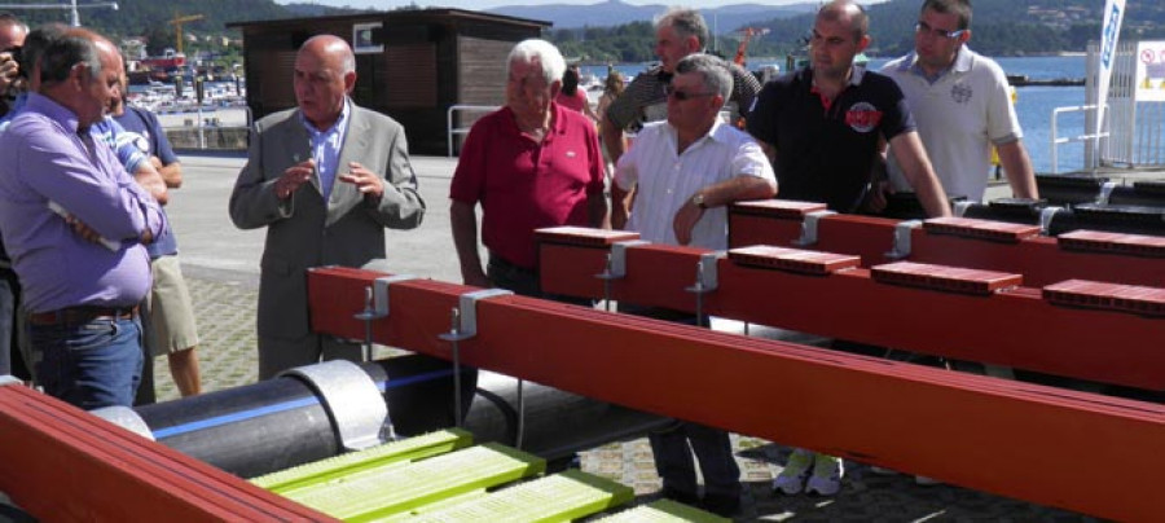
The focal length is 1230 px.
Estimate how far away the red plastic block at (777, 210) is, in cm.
393.9
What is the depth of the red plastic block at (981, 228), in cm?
343.9
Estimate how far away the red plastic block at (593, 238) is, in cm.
363.7
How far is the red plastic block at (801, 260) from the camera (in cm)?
300.7
